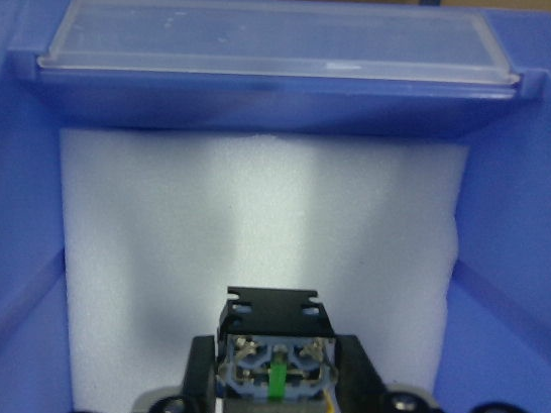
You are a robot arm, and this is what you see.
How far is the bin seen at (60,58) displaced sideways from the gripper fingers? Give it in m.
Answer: That's 0.070 m to the left.
